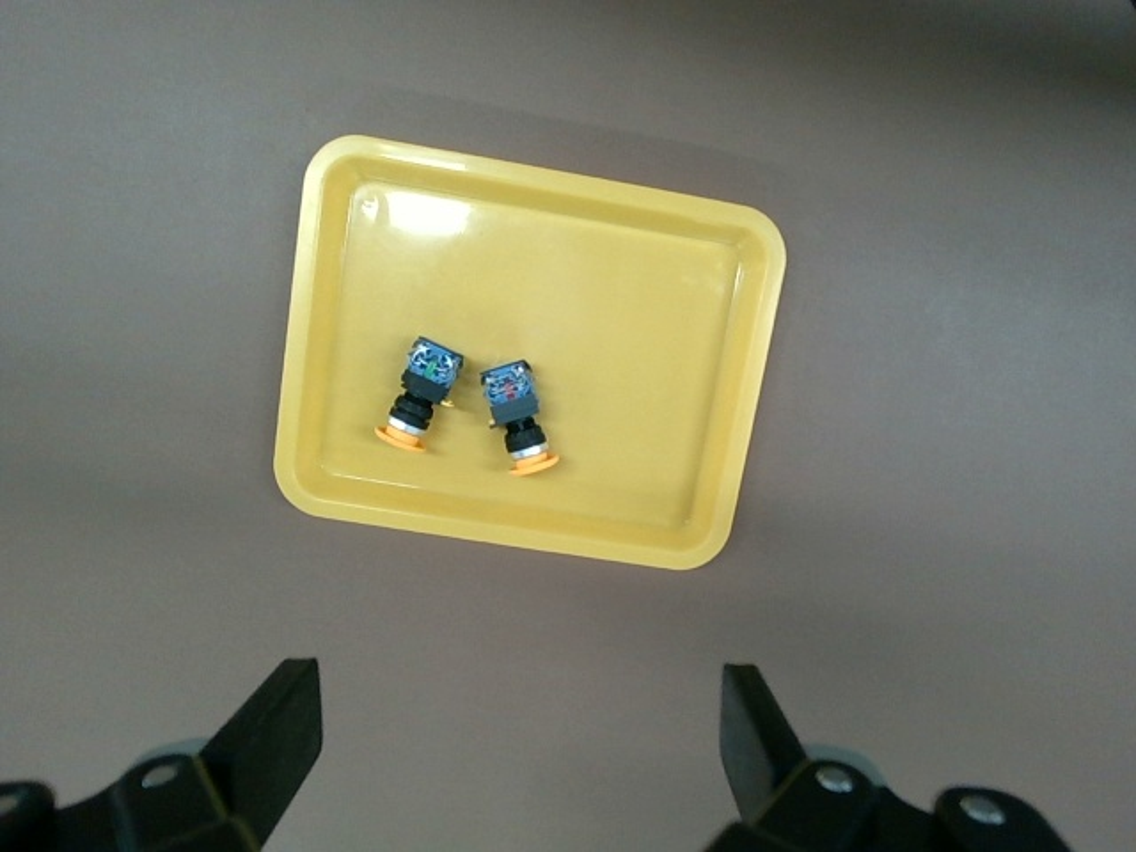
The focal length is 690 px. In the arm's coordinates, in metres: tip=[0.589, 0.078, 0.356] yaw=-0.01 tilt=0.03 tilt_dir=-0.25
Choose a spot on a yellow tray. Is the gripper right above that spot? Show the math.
Yellow tray: pixel (632, 293)
Spot straight below the gripper: (538, 455)
Gap right in the picture ≈ 0.072 m
Gap up in the picture ≈ 0.116 m
Picture right, in the arm's axes = (cos(yaw), sin(yaw)) = (cos(-0.01), sin(-0.01)) = (1.000, -0.010)
Picture up, in the arm's axes = (-sin(yaw), cos(yaw)) = (0.010, 1.000)
Move = gap right × picture right + gap up × picture up = 0.072 × (1.000, -0.010) + 0.116 × (0.010, 1.000) = (0.073, 0.115) m
Target = tip + move = (0.589, 0.078) + (0.073, 0.115) = (0.662, 0.193) m
Length of the move = √(0.073² + 0.115²) = 0.136 m
Lined up (within 0.02 m)? 0.136 ≥ 0.02, so no
